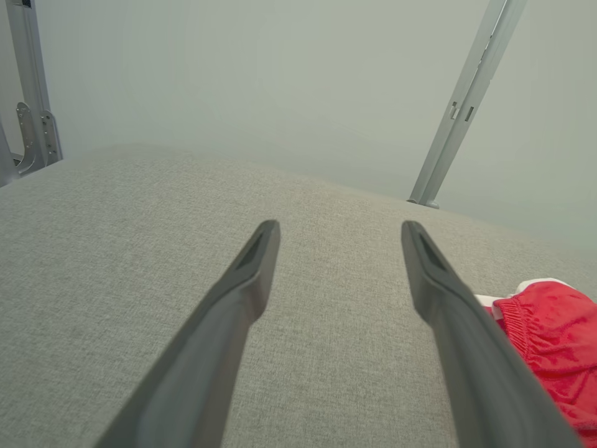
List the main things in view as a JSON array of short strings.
["gripper fingers", "red and white cloth item", "grey textured surface", "metal posts", "pale wall"]
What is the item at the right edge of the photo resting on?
The red fabric item is resting on the grey textured surface.
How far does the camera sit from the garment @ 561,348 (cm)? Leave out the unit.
18.8
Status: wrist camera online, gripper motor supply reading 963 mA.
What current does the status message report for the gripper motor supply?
963 mA
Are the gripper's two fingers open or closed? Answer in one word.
Open
